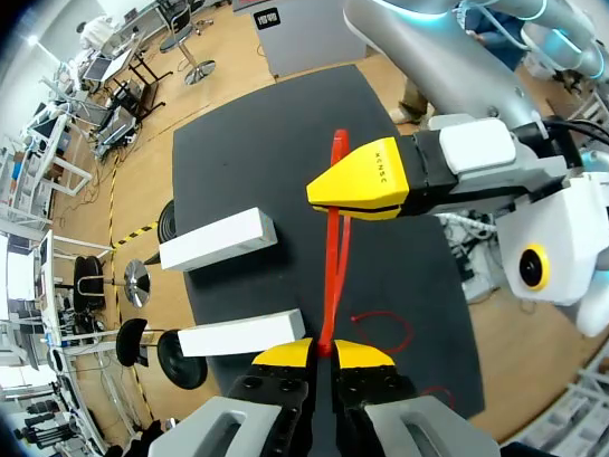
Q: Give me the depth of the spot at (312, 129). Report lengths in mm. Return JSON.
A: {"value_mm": 626}
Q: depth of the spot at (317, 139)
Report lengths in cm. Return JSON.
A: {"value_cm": 61.6}
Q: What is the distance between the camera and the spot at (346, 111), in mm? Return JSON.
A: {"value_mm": 623}
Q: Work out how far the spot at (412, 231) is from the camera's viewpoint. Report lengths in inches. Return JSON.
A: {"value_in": 20.6}
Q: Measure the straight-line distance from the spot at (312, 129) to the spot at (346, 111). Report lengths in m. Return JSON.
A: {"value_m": 0.118}
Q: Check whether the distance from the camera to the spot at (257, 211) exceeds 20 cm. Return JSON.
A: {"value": true}
